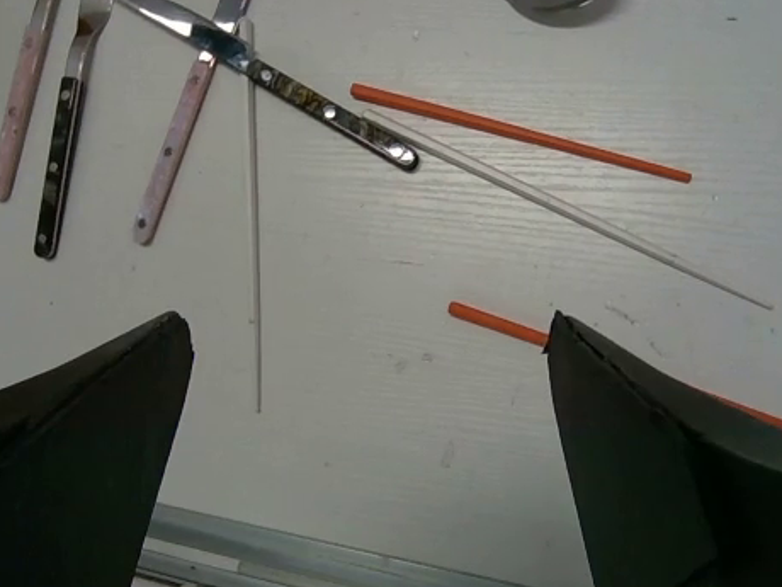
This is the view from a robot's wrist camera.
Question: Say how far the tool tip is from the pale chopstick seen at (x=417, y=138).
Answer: Estimated at 23.1 cm.

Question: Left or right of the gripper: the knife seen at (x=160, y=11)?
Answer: I'm going with left.

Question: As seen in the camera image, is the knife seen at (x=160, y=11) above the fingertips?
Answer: Yes.

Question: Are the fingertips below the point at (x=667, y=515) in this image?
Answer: No.

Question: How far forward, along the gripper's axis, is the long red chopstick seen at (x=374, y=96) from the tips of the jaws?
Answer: About 22.4 cm.

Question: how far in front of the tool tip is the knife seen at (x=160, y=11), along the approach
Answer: Estimated 30.1 cm.

